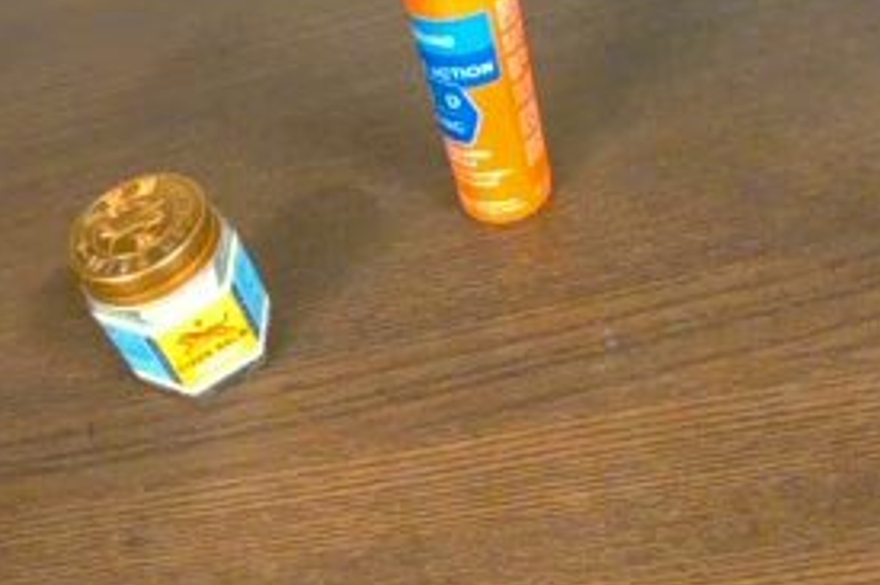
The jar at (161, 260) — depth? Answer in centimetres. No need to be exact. ~26 centimetres
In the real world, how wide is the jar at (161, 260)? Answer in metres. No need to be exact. ~0.04 metres
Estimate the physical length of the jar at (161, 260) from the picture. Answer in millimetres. ~59 millimetres
